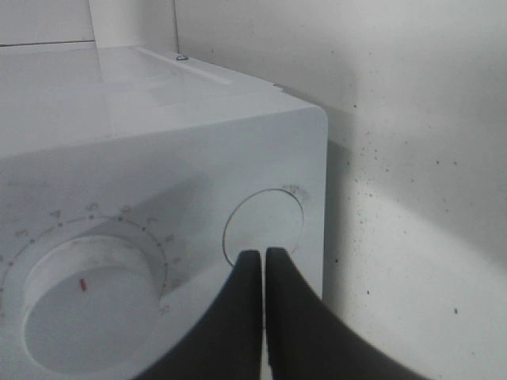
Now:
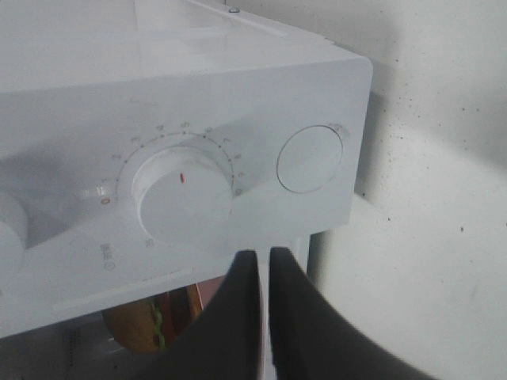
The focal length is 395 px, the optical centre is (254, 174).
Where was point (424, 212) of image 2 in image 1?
[408, 284]
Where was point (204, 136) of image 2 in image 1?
[120, 218]
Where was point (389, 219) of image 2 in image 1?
[368, 292]
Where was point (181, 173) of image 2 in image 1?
[80, 279]
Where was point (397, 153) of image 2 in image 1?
[368, 212]
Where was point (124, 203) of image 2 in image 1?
[13, 319]
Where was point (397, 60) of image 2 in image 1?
[355, 107]
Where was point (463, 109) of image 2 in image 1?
[438, 162]
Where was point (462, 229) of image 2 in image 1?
[456, 311]
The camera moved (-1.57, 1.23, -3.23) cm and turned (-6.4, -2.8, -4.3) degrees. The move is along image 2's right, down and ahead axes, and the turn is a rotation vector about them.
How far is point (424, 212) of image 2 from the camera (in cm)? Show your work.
Same point in image 1: (408, 284)
Lens distortion: small
Without the rotation = (408, 284) rotated by (6.4, 2.8, 4.3) degrees = (419, 251)
Parallax in y = 251 - 212 = 39 px
Pixels from centre = 251 - 174 = 77 px
Depth = (focal length * move down - pixels from centre * move ahead) / parallax = (395 * 1.23 - 77 * (-3.23)) / 39 = (485.85 - (-248.71)) / 39 = 734.56 / 39 = 18.8 cm
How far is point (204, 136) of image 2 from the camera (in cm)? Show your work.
Same point in image 1: (120, 218)
Lens distortion: small
Without the rotation = (120, 218) rotated by (6.4, 2.8, 4.3) degrees = (141, 164)
Parallax in x = 141 - 204 = -63 px
Pixels from centre = 141 - 254 = -113 px
Depth = (focal length * move right - pixels from centre * move ahead) / parallax = (395 * (-1.57) - (-113) * (-3.23)) / (-63) = (-620.15 - 364.99) / (-63) = -985.14 / (-63) = 15.6 cm
